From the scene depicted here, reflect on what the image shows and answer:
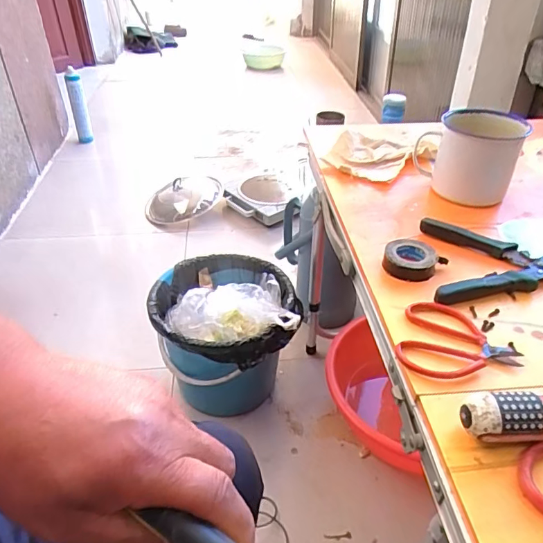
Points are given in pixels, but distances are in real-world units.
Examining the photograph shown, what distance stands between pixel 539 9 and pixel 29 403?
3.478 feet

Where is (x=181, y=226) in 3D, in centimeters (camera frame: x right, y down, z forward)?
(-30.1, -15.0, 159.3)

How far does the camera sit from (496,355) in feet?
1.321

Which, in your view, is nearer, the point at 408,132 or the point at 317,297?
the point at 408,132

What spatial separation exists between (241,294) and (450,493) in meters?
0.631

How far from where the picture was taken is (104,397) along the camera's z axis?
0.726 ft

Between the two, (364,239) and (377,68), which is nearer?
(364,239)

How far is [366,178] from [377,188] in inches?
0.96

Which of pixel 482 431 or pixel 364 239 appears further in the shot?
pixel 364 239

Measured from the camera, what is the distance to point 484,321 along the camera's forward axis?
43.6cm

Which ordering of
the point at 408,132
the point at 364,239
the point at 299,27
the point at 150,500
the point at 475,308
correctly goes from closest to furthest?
1. the point at 150,500
2. the point at 475,308
3. the point at 364,239
4. the point at 408,132
5. the point at 299,27

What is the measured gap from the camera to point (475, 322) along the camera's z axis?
17.38 inches

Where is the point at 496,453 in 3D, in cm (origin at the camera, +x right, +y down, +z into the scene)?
(16.1, 12.9, 33.8)

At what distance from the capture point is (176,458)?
0.215 m

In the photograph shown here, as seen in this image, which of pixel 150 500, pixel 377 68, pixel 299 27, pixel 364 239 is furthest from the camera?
pixel 299 27

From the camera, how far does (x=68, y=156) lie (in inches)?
80.11

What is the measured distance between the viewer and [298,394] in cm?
103.7

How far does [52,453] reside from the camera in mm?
197

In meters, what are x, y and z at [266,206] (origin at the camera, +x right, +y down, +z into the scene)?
(-0.014, -0.208, 1.510)

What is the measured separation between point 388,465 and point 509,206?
0.546m

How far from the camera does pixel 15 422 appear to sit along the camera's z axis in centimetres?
20.2

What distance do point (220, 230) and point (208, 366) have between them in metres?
0.782

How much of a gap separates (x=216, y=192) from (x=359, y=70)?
0.931 metres
